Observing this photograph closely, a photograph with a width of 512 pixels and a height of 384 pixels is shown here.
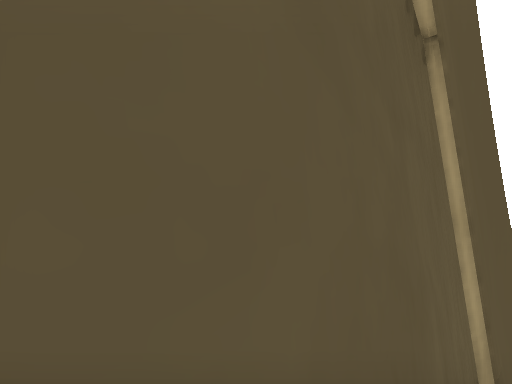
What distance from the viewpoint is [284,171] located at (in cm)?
24.1

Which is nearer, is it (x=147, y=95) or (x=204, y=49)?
(x=147, y=95)

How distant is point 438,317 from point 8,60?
1054 millimetres

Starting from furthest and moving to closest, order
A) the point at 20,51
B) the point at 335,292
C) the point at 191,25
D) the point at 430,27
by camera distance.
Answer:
the point at 430,27 → the point at 335,292 → the point at 191,25 → the point at 20,51

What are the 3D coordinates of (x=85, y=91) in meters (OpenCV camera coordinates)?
(-0.054, -0.032, 0.117)

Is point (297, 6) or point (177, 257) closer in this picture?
point (177, 257)

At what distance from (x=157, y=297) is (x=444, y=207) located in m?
2.167

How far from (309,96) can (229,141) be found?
0.467 feet

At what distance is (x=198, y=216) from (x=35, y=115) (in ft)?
0.240

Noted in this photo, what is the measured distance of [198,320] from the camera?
0.484 ft

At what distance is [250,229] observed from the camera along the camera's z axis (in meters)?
0.193

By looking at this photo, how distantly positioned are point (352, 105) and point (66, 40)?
372 millimetres

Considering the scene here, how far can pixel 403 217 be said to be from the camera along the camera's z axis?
0.663 meters

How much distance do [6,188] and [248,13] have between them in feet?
0.600

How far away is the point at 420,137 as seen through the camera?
1261 mm

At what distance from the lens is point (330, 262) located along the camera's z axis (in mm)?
293

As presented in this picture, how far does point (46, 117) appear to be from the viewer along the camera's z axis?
0.342ft

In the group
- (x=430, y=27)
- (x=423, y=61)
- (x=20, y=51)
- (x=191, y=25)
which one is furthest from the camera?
(x=430, y=27)

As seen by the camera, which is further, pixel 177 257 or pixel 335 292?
pixel 335 292

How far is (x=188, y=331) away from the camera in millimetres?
142

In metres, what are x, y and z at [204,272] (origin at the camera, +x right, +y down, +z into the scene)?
(-0.022, 0.034, 0.155)

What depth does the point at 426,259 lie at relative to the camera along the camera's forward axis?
0.889m

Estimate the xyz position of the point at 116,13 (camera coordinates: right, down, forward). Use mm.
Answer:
(-50, -64, 133)
